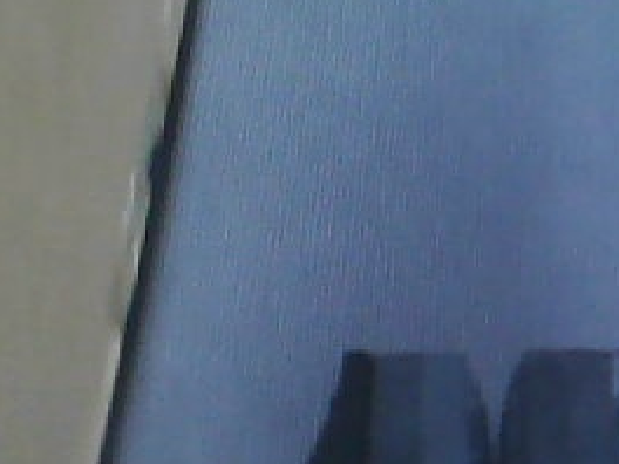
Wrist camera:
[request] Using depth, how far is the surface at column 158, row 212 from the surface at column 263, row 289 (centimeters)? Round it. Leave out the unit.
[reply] 5
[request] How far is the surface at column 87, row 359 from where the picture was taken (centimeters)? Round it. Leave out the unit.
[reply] 35
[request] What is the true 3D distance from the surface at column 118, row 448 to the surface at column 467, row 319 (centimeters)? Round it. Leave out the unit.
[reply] 12
